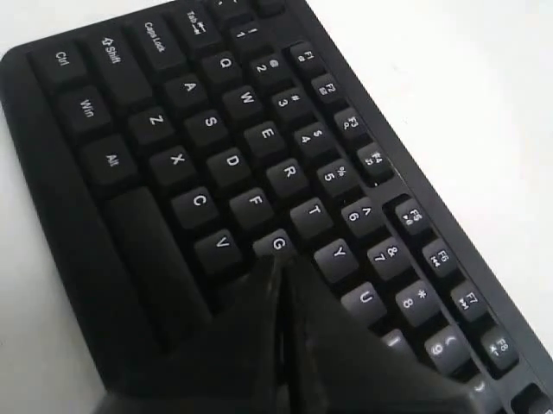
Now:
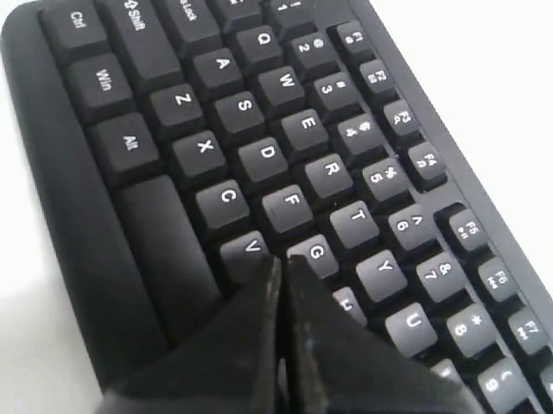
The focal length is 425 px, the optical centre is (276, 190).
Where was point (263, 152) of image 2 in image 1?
[229, 160]
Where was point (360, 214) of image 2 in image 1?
[316, 209]
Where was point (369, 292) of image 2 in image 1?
[326, 275]
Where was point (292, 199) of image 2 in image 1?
[255, 200]
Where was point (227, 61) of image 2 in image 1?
[194, 85]
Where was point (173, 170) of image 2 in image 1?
[150, 181]
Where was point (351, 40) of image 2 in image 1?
[303, 59]
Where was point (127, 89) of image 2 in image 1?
[107, 114]
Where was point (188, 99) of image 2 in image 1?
[161, 120]
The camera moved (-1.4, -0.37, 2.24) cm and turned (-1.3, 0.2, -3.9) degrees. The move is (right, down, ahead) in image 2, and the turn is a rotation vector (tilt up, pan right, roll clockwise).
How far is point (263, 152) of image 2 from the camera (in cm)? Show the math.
Match in image 1: (229, 160)
Lens distortion: small
Corrected for the turn = (229, 160) rotated by (1.3, -0.2, 3.9) degrees = (230, 147)
Parallax in x = 230 − 263 = -33 px
Pixels from centre = 230 − 276 = -46 px
Depth = (focal length × move right − pixels from centre × move ahead) ÷ parallax = (425 × (-1.4) − (-46) × 2.24) ÷ (-33) = (-595 − (-103.04)) ÷ (-33) = -491.96 ÷ (-33) = 14.9 cm
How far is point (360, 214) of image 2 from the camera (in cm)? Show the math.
Match in image 1: (316, 209)
Lens distortion: small
Corrected for the turn = (316, 209) rotated by (1.3, -0.2, 3.9) degrees = (313, 202)
Parallax in x = 313 − 360 = -47 px
Pixels from centre = 313 − 276 = 37 px
Depth = (focal length × move right − pixels from centre × move ahead) ÷ parallax = (425 × (-1.4) − 37 × 2.24) ÷ (-47) = (-595 − 82.88) ÷ (-47) = -677.88 ÷ (-47) = 14.4 cm
